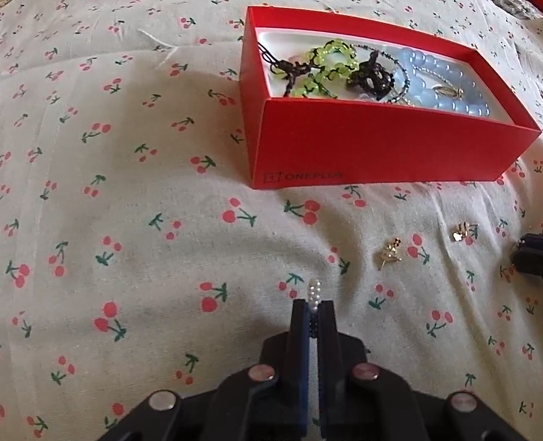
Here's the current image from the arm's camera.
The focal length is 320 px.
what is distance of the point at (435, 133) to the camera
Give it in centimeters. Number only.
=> 13.7
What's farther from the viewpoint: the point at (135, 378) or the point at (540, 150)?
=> point at (540, 150)
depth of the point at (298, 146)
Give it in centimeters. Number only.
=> 13.5
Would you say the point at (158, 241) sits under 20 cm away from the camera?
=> yes
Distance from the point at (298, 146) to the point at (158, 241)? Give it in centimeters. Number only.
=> 7.3
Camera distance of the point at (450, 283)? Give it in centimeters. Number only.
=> 14.7
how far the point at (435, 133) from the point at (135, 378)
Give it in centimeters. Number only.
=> 17.4
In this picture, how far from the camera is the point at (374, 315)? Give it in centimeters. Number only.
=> 13.6
